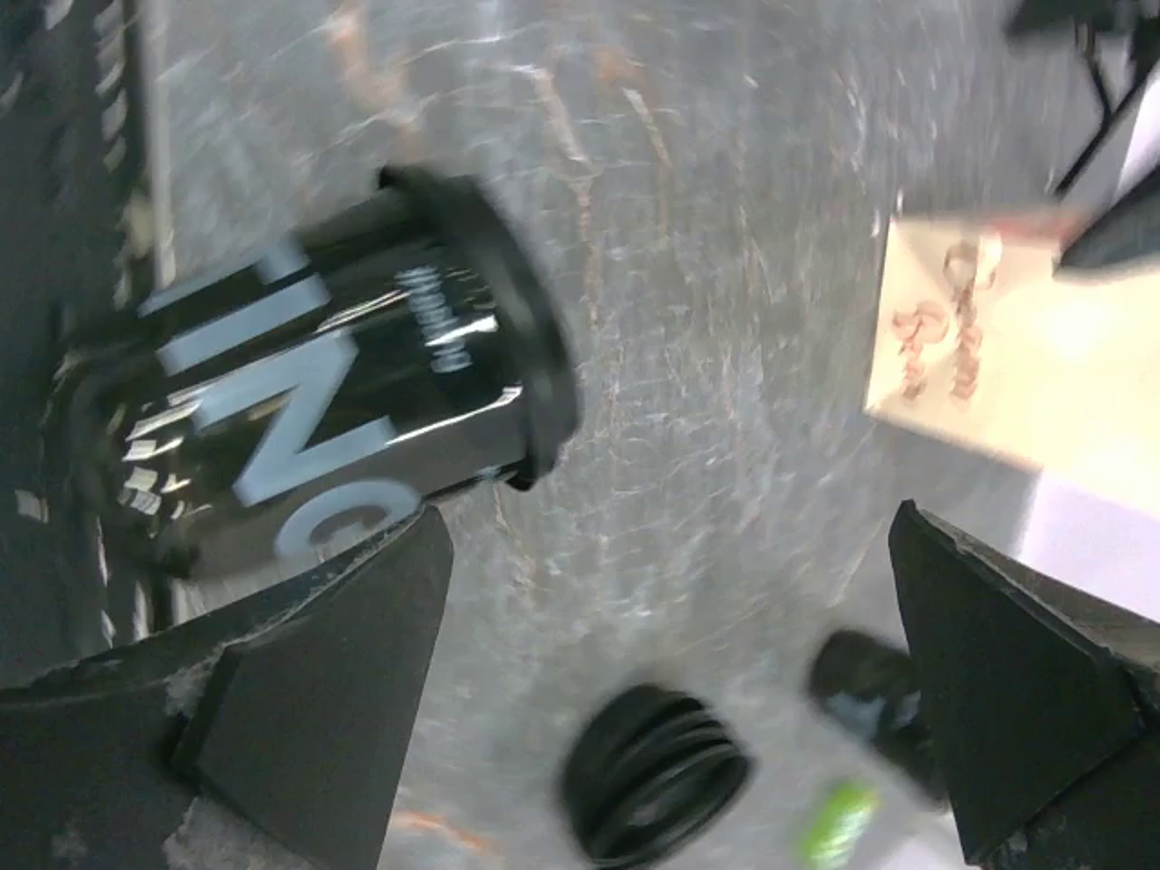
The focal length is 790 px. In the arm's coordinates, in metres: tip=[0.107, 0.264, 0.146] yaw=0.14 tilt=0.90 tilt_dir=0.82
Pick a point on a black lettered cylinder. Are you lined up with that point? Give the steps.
Black lettered cylinder: at (330, 399)
Spot straight below the gripper: (517, 453)
Offset right in the image ≈ -0.036 m
Offset up in the image ≈ 0.018 m
Image right, in the arm's axes = (cos(yaw), sin(yaw)) = (cos(0.14), sin(0.14)) = (0.990, 0.140)
Image up, in the arm's axes = (-sin(yaw), cos(yaw)) = (-0.140, 0.990)
Move = offset right · image right + offset up · image up = -0.036 · (0.990, 0.140) + 0.018 · (-0.140, 0.990) = (-0.038, 0.013) m
Target = tip + move = (0.107, 0.264) + (-0.038, 0.013) = (0.069, 0.277) m
Length of the move = √((-0.038)² + 0.013²) = 0.040 m
Lined up (within 0.02 m)? 0.040 ≥ 0.02, so no
